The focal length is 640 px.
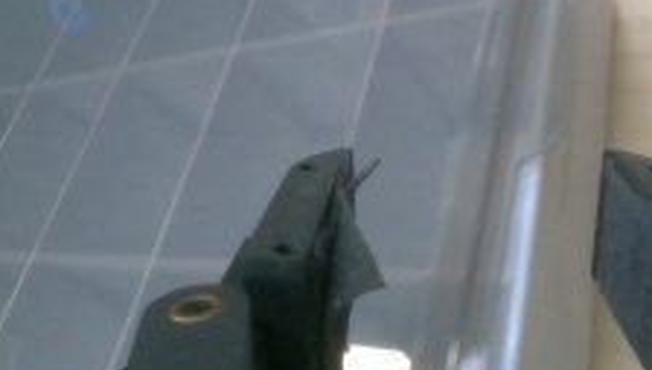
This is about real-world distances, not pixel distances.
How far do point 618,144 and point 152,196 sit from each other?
157 millimetres

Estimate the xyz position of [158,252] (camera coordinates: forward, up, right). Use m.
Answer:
(0.214, -0.021, -0.052)

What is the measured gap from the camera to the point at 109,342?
20.9cm

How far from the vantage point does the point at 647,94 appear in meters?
0.194

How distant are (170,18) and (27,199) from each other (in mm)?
88

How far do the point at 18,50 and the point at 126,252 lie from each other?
0.145m

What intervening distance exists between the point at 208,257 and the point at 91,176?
0.070 m

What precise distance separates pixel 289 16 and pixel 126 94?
7.4 cm

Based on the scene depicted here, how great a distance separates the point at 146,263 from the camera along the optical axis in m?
0.215

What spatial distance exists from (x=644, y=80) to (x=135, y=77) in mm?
191

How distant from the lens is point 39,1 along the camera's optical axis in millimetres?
324

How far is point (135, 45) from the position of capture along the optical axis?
271 mm

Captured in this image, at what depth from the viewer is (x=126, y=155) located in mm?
243

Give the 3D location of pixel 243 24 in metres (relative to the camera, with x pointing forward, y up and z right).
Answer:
(0.242, 0.060, -0.030)

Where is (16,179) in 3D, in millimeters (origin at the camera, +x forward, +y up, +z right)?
(268, 3, -120)

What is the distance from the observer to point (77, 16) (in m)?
0.302

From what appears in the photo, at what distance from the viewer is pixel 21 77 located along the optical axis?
301 millimetres

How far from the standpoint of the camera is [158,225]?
220 millimetres
